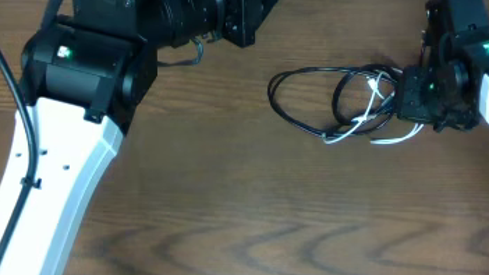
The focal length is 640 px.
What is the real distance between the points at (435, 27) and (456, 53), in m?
0.08
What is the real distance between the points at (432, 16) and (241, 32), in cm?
27.0
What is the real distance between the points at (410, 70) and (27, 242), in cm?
53.5
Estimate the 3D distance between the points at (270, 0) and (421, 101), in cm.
28.3
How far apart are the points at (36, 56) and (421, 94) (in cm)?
49.4
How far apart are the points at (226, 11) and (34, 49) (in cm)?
17.3
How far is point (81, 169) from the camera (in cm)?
43.6
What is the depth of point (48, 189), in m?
0.42
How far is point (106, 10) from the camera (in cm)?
47.6
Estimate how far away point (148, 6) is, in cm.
51.1
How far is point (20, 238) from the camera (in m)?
0.41
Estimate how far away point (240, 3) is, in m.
0.54
